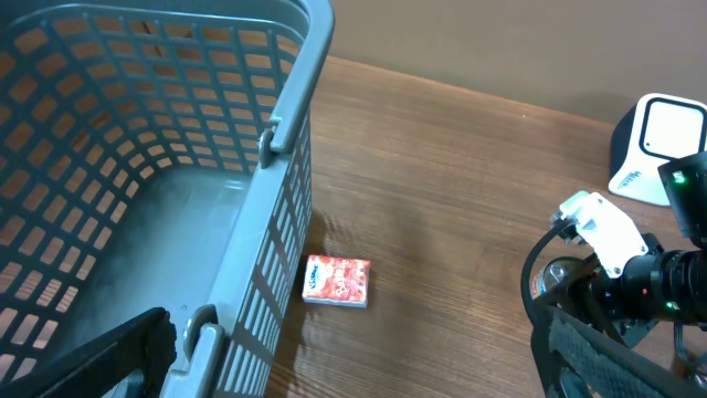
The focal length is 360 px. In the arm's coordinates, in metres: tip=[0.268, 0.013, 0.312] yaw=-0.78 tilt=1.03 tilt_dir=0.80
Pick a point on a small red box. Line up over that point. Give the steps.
Small red box: pixel (336, 281)
Where the gripper would land: below the picture
Gap right in the picture: about -0.023 m
Gap up in the picture: about 0.119 m
Picture right, in the arm's axes = (cos(yaw), sin(yaw)) = (cos(-0.78), sin(-0.78)) = (0.711, -0.703)
Picture up, in the arm's axes = (-sin(yaw), cos(yaw)) = (0.703, 0.711)
Move = gap right * picture right + gap up * picture up = -0.023 * (0.711, -0.703) + 0.119 * (0.703, 0.711) = (0.067, 0.101) m
Goal = tip + move = (0.268, 0.013) + (0.067, 0.101) = (0.335, 0.114) m
Length of the move = sqrt(0.067^2 + 0.101^2) = 0.121 m
Lined up already (within 0.02 m)? 0.121 >= 0.02, so no
